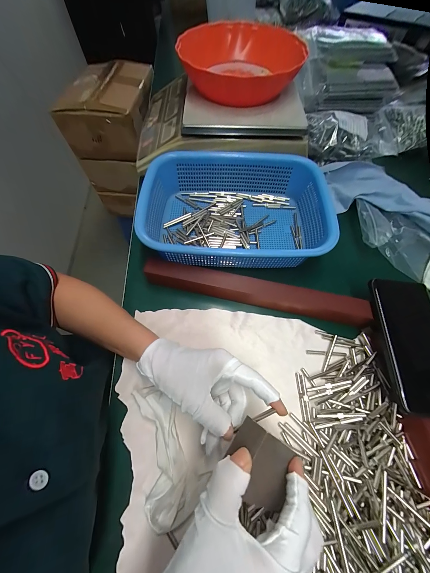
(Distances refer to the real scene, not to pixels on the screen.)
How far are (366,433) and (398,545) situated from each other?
8.4 cm

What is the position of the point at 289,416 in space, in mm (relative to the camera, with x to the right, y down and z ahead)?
(91, 158, 253)

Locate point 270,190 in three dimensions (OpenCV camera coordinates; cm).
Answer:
(10.7, -18.8, 40.3)

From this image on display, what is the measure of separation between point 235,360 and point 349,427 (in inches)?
6.36

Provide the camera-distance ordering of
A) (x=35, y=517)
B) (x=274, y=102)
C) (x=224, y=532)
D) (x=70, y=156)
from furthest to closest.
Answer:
(x=70, y=156) > (x=274, y=102) > (x=224, y=532) > (x=35, y=517)

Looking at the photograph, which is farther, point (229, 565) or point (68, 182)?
point (68, 182)

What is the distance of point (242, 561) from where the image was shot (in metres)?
0.13

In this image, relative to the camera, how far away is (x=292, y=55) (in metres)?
0.43

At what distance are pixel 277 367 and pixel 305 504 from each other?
135mm

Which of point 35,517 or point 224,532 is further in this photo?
point 224,532

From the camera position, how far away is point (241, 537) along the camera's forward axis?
0.457 feet

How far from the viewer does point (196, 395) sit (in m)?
0.19

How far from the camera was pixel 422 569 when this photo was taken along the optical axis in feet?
0.59

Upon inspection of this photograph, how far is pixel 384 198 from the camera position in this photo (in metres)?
0.37

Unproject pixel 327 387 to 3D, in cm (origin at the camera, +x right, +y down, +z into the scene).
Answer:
(14.1, 12.7, 25.9)

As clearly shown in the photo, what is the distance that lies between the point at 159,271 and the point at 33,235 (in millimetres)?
544

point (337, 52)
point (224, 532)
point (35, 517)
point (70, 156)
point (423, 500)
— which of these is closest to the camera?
point (35, 517)

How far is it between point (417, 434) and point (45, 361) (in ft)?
1.25

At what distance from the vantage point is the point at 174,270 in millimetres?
296

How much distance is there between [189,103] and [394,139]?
0.45 metres

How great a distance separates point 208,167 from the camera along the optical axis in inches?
14.62

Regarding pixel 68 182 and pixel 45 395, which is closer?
pixel 45 395

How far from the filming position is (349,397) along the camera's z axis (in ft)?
0.82
